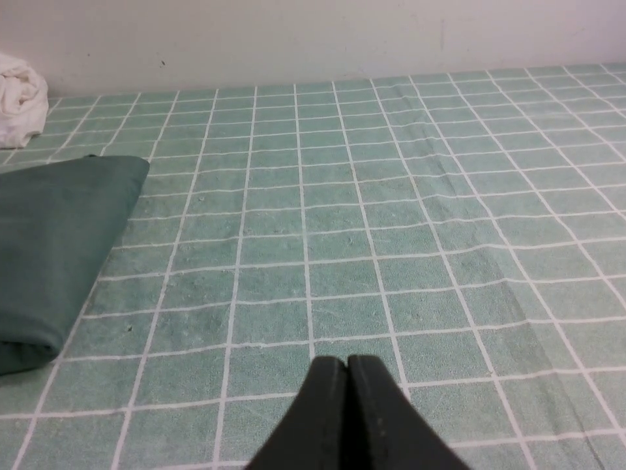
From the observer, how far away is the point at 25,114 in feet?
2.171

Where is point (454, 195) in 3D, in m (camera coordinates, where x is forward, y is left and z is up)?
(0.477, -0.114, 0.032)

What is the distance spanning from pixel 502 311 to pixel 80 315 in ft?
0.856

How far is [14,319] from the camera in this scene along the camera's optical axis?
314 millimetres

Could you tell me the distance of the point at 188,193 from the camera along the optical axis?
508mm

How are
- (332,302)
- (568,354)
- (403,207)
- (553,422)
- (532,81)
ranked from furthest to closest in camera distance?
1. (532,81)
2. (403,207)
3. (332,302)
4. (568,354)
5. (553,422)

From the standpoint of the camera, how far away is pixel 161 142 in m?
0.603

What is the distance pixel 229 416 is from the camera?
0.987 ft

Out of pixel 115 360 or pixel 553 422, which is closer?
pixel 553 422

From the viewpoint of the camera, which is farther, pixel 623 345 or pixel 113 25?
pixel 113 25

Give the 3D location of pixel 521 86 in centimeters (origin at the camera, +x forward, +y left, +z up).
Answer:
(68.0, -23.9, 17.1)

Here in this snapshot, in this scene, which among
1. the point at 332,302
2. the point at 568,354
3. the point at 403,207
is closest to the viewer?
the point at 568,354

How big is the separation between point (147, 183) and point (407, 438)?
1.570 ft

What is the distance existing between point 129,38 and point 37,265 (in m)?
0.444

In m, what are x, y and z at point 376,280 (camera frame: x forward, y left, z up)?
(0.388, -0.042, -0.030)

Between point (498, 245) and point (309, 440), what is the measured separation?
0.357m

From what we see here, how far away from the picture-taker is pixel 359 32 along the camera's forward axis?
70.4 centimetres

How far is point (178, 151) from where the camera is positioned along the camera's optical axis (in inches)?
22.91

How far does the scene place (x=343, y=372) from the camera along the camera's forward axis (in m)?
0.105

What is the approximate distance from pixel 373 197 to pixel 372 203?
0.41 inches

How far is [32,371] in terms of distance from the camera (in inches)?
13.21

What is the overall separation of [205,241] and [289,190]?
95 mm

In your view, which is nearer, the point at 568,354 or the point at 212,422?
the point at 212,422
